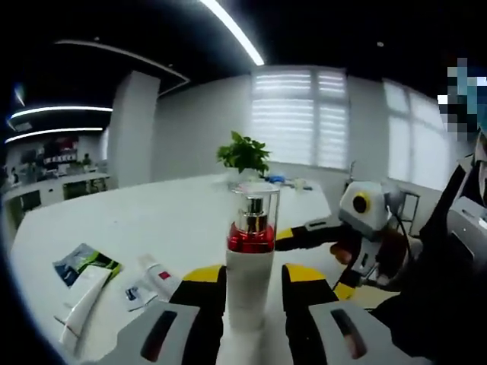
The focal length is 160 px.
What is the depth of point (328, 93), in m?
1.991
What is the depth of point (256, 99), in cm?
239.4
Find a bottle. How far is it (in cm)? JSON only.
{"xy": [251, 239], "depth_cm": 11.6}
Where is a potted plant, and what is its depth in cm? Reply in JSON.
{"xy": [244, 156], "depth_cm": 101.4}
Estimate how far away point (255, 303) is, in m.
0.124
